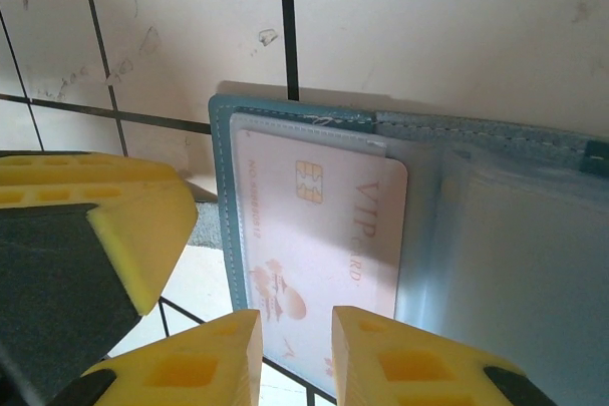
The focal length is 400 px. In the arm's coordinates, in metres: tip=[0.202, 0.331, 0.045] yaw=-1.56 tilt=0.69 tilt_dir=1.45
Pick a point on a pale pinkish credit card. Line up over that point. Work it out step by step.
Pale pinkish credit card: at (320, 208)
Where the gripper would land: (355, 275)
Error right in the image ≈ -0.011 m
Error up in the image ≈ 0.018 m
Image right, in the arm's axes = (cos(yaw), sin(yaw)) = (cos(-1.56), sin(-1.56)) = (0.011, -1.000)
Image up, in the arm's axes = (-sin(yaw), cos(yaw)) = (1.000, 0.011)
Move = error right · image right + error up · image up = -0.011 · (0.011, -1.000) + 0.018 · (1.000, 0.011) = (0.018, 0.011) m
New position = tip + move = (0.202, 0.331) + (0.018, 0.011) = (0.220, 0.342) m
Length of the move = √(0.018² + 0.011²) = 0.021 m
Lined up already (within 0.02 m)? 0.021 ≥ 0.02, so no
